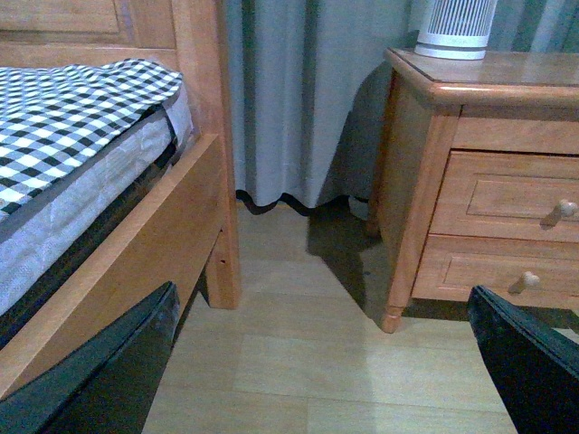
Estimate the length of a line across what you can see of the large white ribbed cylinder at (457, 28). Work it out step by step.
Real size ≈ 11.8 cm
Edge pixels: (421, 26), (490, 30)
Apparent size = sqrt((490 - 421)^2 + (30 - 26)^2) = 69 px
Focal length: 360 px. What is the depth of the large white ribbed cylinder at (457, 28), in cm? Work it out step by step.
Depth = focal length * real size / apparent size = 360 * 11.8 / 69 = 61.6 cm
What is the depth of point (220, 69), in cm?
50.0
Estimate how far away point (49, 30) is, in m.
0.504
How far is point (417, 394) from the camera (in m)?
0.605
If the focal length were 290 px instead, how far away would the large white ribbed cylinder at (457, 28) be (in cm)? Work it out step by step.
Depth = focal length * real size / apparent size = 290 * 11.8 / 69 = 49.6 cm
